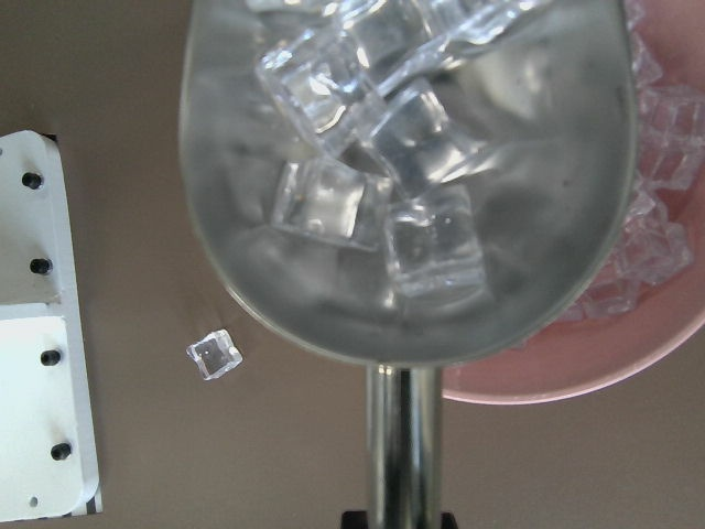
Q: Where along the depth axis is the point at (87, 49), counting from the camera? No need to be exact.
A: The depth is 37 centimetres.
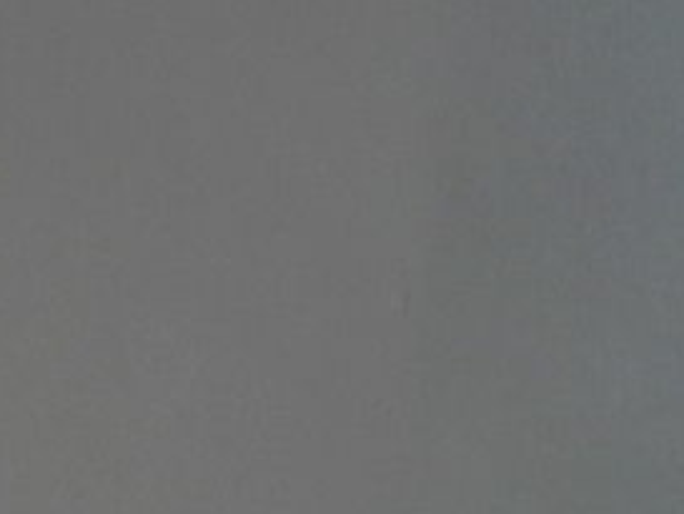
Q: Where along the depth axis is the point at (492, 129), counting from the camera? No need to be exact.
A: The depth is 30 centimetres.
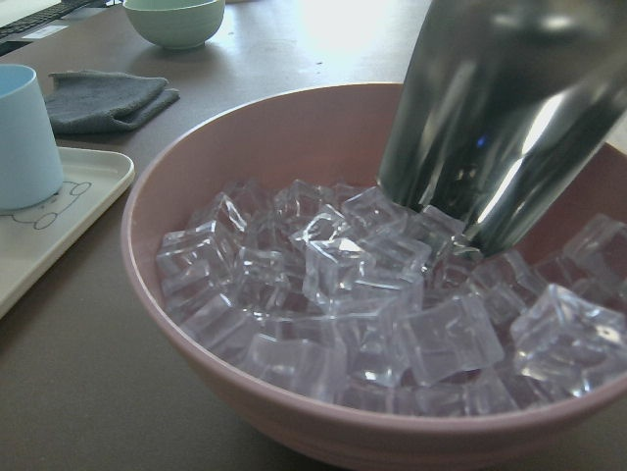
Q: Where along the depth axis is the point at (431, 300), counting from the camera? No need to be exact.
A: The depth is 19 centimetres.
